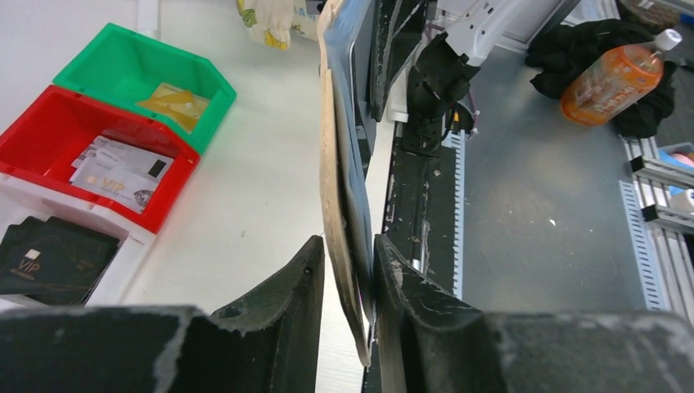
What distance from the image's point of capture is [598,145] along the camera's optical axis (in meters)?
0.72

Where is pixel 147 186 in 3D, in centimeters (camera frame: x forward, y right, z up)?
(45.4, -26.4, 1.5)

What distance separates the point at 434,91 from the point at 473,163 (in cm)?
15.2

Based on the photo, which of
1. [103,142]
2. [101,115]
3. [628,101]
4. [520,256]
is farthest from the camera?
[628,101]

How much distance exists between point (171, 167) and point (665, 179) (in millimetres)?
906

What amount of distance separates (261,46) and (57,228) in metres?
0.41

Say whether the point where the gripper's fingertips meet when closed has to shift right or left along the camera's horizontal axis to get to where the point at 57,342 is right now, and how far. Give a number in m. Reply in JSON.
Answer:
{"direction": "left", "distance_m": 0.025}

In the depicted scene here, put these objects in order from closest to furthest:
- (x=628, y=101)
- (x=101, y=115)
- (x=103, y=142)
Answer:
(x=101, y=115), (x=103, y=142), (x=628, y=101)

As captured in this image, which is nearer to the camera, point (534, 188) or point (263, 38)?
point (263, 38)

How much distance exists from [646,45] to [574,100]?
133mm

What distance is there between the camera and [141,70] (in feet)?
1.73

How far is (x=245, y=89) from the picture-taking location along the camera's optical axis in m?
0.57

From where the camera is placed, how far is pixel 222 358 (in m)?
0.04

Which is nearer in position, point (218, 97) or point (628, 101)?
point (218, 97)

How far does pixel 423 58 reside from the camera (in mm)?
536

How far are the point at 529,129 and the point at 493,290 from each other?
34.8 centimetres

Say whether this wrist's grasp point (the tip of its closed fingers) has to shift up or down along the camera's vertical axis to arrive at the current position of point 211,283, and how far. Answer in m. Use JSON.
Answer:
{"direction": "down", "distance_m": 0.089}

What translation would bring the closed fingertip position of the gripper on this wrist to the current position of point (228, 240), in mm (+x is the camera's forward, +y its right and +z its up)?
(319, -162, -38)

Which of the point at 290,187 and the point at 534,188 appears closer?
the point at 290,187

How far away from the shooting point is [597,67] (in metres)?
0.65

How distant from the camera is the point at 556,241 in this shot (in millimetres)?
593

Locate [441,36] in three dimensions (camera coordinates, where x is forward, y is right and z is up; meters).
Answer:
(0.509, 0.128, 0.233)

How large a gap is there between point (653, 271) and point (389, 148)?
51.4 centimetres

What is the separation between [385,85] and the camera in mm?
170

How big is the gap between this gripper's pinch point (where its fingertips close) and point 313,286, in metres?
0.05

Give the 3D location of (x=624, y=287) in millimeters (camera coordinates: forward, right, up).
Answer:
(587, 456, -151)

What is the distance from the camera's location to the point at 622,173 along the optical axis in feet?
2.31
